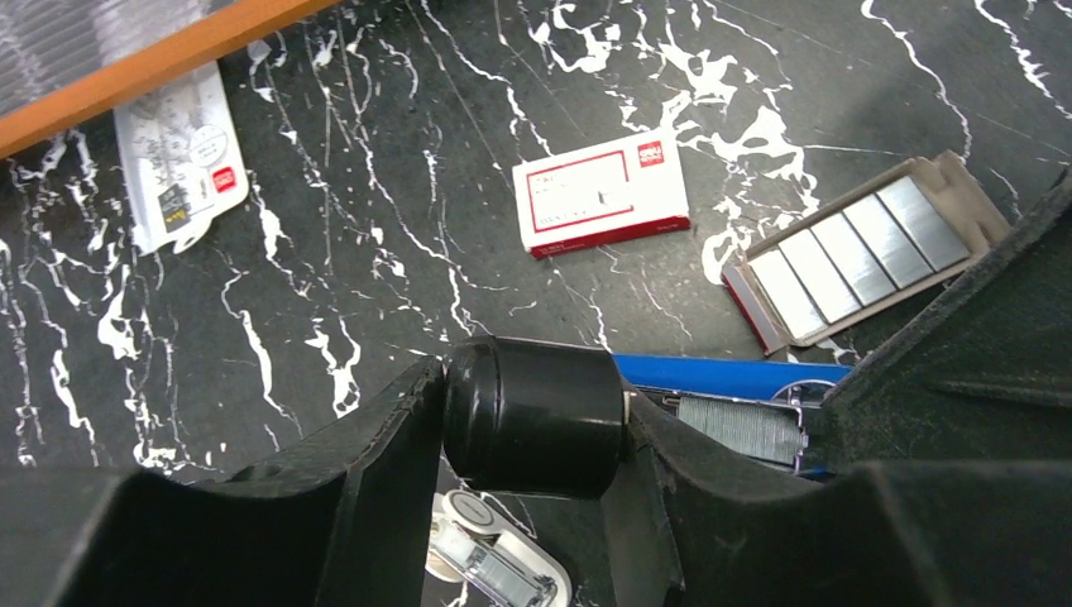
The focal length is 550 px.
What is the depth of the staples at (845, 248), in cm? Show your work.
Real span ≈ 3.4 cm
Edge pixels: (825, 219), (879, 297)
Span in pixels = √((879 - 825)² + (297 - 219)²) = 95 px
Distance = focal length × real span / span in pixels = 550 × 3.4 / 95 = 19.7 cm
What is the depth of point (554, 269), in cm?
24.2
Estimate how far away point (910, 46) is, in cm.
20.6
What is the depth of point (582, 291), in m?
0.237
